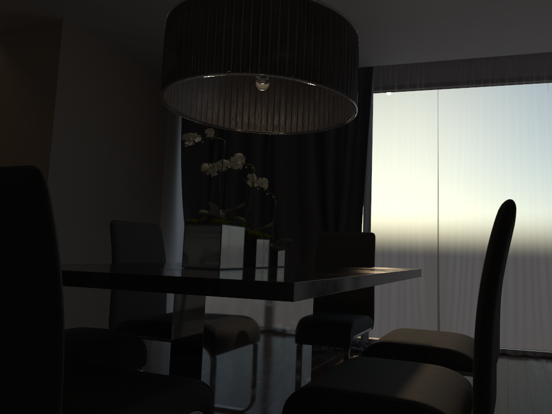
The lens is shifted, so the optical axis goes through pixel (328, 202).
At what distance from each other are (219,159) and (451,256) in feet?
8.06

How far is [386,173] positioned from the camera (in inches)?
180

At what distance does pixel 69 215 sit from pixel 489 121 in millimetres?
3622

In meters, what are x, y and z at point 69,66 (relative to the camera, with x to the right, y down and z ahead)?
(-1.95, -1.03, 3.57)

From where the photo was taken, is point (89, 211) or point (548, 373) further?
point (89, 211)

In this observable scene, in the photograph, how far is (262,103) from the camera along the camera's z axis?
192cm

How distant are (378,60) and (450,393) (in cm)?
335

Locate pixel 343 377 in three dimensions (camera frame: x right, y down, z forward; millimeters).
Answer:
(40, 476, 1291)

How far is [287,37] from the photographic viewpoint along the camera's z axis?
5.34 feet

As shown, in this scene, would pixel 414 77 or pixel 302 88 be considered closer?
pixel 302 88

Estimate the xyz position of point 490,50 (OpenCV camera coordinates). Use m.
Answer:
(1.32, -1.23, 3.84)

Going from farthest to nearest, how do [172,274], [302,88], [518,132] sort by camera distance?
1. [518,132]
2. [302,88]
3. [172,274]

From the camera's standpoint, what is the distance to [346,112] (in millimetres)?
2006

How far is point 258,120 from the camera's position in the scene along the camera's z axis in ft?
7.11

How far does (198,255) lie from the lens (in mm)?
1581

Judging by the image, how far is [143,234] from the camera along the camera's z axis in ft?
8.47

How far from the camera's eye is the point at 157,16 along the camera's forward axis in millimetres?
3448

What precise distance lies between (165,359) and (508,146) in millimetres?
3396

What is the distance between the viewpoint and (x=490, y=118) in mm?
4384

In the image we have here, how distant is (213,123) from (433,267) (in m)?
2.75

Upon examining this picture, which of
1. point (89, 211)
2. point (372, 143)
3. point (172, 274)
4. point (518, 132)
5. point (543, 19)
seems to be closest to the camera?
point (172, 274)

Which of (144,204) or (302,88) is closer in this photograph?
(302,88)

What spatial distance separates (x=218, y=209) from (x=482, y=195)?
3.17 meters
